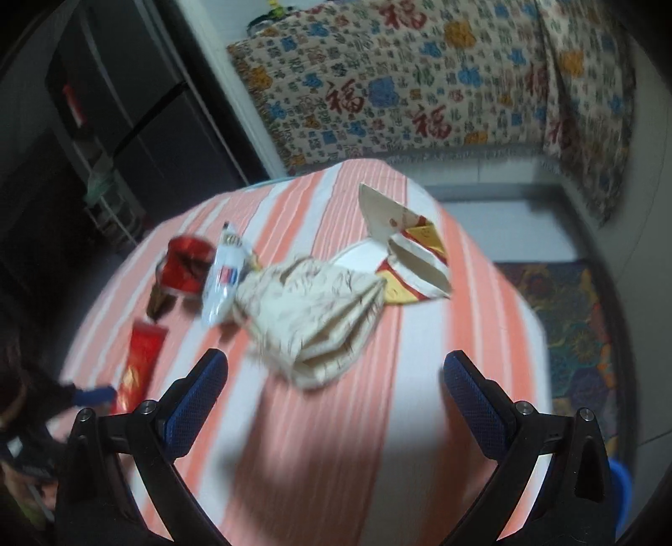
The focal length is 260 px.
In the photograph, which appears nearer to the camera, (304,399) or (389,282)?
(304,399)

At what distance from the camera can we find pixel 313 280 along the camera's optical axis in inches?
5.68

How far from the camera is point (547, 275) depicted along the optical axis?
22.25 inches

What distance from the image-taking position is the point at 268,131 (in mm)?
786

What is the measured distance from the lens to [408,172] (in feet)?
2.716

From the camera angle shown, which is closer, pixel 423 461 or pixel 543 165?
pixel 423 461

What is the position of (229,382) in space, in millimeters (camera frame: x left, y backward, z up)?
(72, -159, -73)

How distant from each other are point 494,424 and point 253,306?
5.08 inches

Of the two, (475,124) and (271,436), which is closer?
(271,436)

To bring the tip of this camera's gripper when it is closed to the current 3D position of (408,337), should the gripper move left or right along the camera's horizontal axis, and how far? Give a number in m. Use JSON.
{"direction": "right", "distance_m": 0.040}

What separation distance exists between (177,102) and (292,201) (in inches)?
33.90

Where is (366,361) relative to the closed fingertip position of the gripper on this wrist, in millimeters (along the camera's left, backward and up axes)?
(-17, -7, -10)

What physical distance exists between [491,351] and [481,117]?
76.1 centimetres

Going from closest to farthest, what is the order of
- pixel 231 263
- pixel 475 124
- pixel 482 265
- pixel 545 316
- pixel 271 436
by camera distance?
pixel 271 436 < pixel 482 265 < pixel 231 263 < pixel 545 316 < pixel 475 124

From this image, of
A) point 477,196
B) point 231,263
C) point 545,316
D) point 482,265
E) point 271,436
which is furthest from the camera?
point 477,196

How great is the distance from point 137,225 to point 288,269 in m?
2.236

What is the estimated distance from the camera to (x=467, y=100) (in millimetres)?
535

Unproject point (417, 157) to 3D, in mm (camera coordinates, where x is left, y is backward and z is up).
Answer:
(-272, -754, 394)

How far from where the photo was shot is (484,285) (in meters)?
0.139

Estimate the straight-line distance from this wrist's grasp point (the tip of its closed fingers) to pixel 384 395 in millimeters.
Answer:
35

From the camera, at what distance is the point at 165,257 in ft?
0.585

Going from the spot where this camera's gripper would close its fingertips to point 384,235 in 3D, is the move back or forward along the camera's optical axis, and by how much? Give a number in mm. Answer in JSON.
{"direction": "forward", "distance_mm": 43}

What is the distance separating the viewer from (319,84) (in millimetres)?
617

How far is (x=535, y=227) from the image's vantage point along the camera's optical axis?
0.684m

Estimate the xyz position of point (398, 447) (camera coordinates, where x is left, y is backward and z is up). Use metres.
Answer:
(-0.030, -0.100, -0.080)

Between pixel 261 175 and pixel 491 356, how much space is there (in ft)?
3.090

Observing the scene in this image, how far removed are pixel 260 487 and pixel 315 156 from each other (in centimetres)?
90.6
